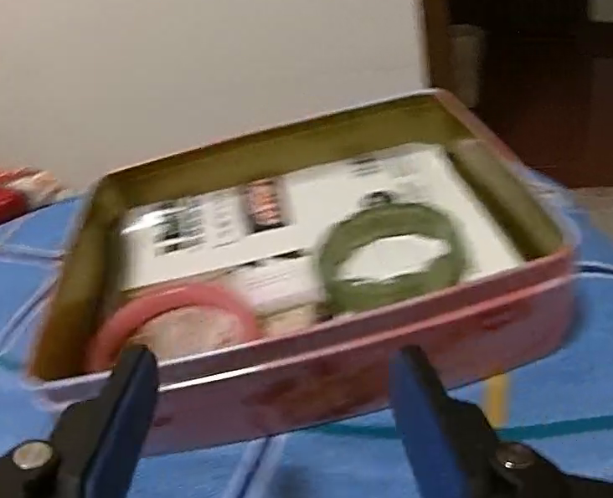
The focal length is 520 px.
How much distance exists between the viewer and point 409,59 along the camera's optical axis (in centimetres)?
117.9

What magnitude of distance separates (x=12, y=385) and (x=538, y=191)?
252 mm

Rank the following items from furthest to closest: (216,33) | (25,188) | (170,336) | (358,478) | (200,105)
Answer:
(200,105)
(216,33)
(25,188)
(170,336)
(358,478)

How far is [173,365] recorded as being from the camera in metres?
0.156

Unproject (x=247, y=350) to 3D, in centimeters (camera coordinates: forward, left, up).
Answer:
(15.6, 1.8, -3.1)

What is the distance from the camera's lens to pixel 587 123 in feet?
5.497

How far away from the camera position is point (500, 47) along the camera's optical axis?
2393 millimetres

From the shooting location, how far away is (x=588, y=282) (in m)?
0.201

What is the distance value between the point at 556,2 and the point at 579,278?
2.847 meters

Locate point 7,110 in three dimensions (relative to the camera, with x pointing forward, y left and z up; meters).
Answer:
(1.398, 0.950, 0.437)

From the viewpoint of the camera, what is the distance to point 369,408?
17.9 cm

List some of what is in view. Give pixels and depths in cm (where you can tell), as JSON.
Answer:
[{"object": "pink open tin", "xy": [332, 375], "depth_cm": 16.4}, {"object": "green bangle", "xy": [391, 258]}, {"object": "pink bangle", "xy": [173, 316]}]

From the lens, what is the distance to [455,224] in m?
0.226

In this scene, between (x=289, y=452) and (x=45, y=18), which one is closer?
(x=289, y=452)

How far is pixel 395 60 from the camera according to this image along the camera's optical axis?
3.894ft

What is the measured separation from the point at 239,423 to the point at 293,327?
0.183ft

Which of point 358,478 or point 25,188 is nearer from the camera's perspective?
point 358,478

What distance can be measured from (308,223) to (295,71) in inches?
41.61
